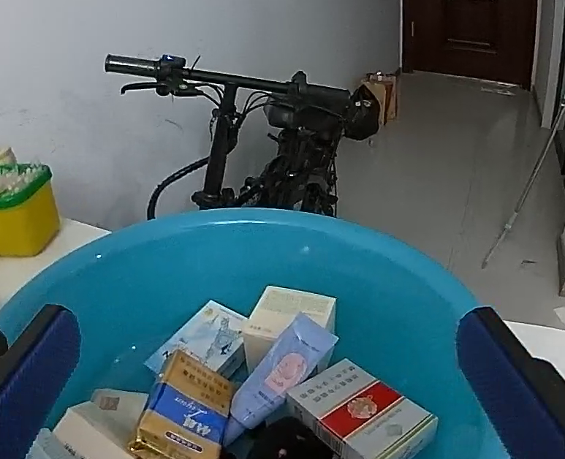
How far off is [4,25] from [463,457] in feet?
3.13

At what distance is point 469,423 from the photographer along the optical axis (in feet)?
0.74

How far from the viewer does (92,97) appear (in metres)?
0.96

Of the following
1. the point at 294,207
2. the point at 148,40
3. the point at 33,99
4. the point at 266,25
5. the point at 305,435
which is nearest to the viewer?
the point at 305,435

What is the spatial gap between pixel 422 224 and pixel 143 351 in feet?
5.47

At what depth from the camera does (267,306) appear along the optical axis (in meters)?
0.35

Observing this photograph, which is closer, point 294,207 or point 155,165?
point 155,165

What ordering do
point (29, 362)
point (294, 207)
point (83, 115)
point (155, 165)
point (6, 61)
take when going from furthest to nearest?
point (294, 207) → point (155, 165) → point (83, 115) → point (6, 61) → point (29, 362)

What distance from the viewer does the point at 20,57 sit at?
74.9 cm

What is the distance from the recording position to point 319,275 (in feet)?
1.24

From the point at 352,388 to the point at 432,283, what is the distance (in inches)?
3.66

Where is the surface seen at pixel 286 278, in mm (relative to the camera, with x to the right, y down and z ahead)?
(3, 43, 390)

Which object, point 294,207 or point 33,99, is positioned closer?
point 33,99

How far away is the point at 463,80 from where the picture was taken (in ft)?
11.87

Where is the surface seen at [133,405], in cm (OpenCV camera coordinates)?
(-10.9, 13.4, 30.7)

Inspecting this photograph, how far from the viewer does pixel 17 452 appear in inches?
2.71

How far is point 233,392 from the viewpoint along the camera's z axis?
31.5 centimetres

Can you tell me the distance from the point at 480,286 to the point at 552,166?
1.20 metres

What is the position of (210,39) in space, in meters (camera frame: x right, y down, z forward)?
(-0.225, -0.595, 1.317)

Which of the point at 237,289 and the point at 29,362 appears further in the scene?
the point at 237,289

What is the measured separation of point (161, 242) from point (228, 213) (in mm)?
65

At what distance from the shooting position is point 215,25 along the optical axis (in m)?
1.32

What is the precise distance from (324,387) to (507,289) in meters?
1.43
